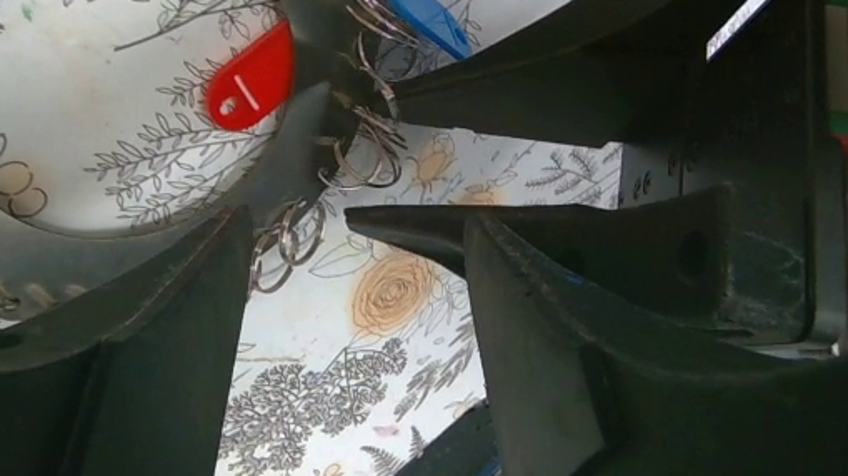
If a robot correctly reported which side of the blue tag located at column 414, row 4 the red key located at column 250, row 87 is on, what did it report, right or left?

left

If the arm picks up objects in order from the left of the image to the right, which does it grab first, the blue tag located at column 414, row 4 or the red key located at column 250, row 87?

the red key

